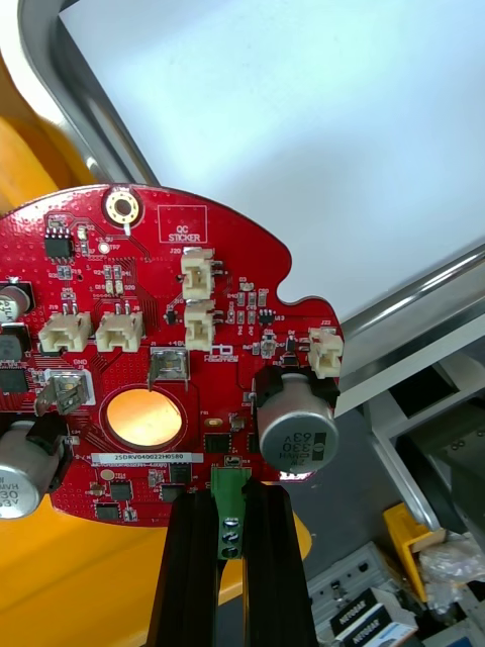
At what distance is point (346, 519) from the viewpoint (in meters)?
1.603

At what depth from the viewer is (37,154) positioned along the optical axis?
5.33 inches

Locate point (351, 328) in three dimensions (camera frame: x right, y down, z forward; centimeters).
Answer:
(7.7, 0.9, 25.9)

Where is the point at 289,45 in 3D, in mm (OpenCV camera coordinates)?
(27, -128, 188)

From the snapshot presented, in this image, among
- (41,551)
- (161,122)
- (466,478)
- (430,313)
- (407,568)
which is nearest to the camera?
(161,122)

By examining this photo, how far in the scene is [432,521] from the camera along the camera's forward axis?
20.70 inches

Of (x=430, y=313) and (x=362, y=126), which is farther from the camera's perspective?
(x=430, y=313)

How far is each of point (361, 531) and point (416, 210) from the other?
1781 millimetres

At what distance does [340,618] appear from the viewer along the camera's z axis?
166.7cm

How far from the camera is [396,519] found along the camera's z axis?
5.207ft

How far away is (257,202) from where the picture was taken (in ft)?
0.713

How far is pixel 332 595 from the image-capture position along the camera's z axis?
1724 mm

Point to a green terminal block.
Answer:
(229, 532)

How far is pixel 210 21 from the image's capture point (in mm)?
178

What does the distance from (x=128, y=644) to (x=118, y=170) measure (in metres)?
0.301

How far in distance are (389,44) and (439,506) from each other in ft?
1.747

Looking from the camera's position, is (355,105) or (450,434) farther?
(450,434)
